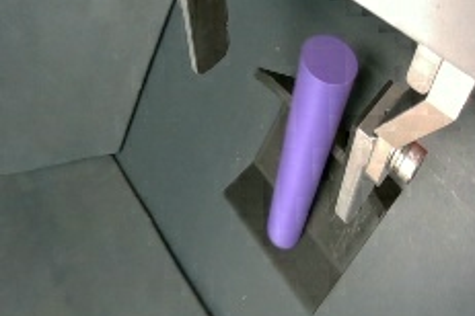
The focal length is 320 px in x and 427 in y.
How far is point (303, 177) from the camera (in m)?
0.22
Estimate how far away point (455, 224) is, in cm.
24.7
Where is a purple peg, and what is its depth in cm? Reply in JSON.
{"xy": [327, 68], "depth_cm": 17.6}
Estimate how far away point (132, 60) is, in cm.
39.1
